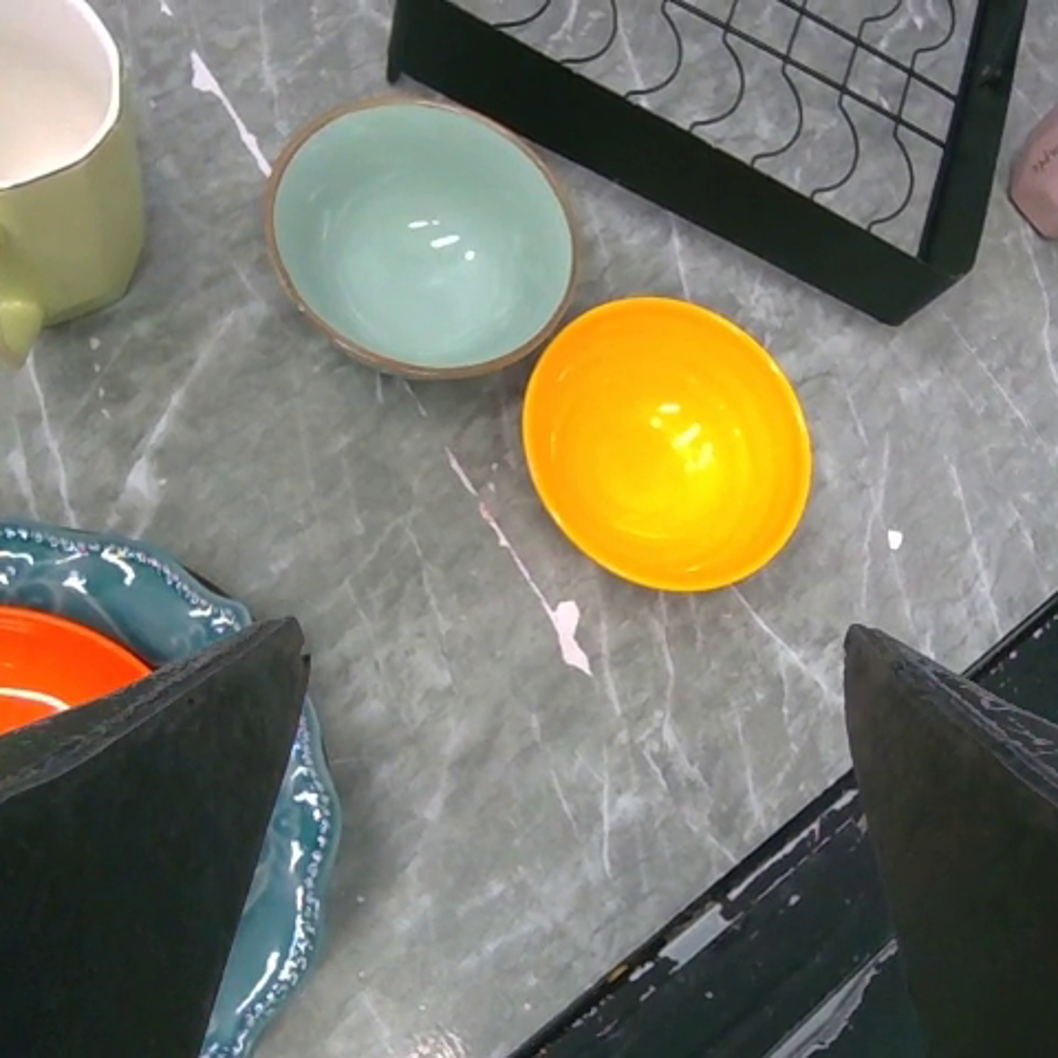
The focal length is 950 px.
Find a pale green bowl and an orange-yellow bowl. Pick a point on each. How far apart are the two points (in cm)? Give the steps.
Pale green bowl: pixel (417, 210), depth ~ 39.7 cm
Orange-yellow bowl: pixel (664, 413), depth ~ 42.2 cm
Difference across the image ~ 13.3 cm
Depth difference = 42.2 - 39.7 = 2.5 cm
Distance = sqrt(difference across the image**2 + depth difference**2) = sqrt(13.3**2 + 2.5**2) = 13.5 cm
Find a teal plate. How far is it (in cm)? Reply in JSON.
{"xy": [104, 583], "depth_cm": 31.8}
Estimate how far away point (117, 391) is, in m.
0.375
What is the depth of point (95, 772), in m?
0.090
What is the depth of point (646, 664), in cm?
41.7
